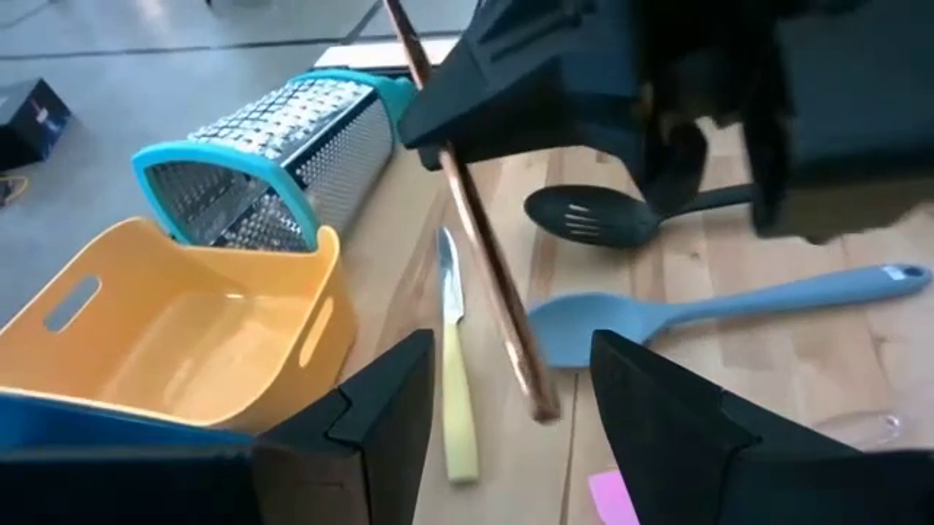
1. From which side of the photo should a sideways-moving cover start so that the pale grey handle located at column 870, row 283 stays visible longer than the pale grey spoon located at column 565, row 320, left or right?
left
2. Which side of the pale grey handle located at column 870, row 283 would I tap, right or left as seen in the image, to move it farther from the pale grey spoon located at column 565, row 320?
left
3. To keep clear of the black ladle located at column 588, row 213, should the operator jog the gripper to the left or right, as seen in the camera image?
left
